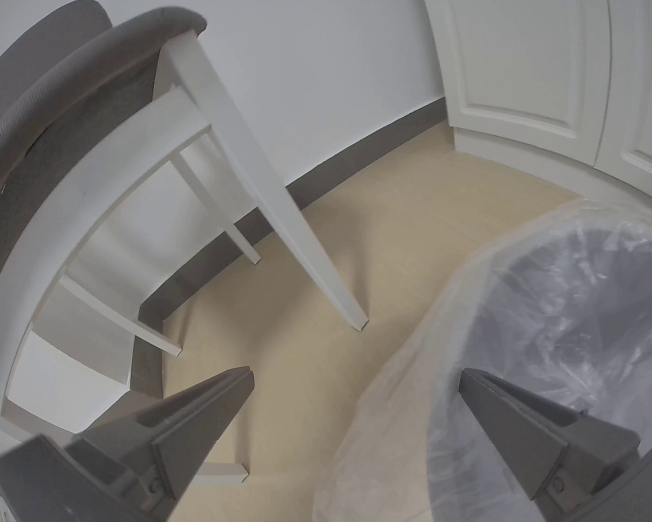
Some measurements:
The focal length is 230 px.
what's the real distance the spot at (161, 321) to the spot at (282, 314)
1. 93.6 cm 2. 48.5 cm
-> 2. 48.5 cm
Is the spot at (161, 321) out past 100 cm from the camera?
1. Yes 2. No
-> 2. No
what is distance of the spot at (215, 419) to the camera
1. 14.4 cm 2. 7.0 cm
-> 2. 7.0 cm
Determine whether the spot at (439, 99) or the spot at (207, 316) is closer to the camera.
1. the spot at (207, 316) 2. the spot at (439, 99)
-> 1. the spot at (207, 316)
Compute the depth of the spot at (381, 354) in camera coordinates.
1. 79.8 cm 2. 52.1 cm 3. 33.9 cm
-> 3. 33.9 cm
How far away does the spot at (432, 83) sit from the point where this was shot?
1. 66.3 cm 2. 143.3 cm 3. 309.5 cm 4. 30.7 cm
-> 1. 66.3 cm
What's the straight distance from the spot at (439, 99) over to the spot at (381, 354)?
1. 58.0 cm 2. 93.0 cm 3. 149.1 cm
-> 2. 93.0 cm
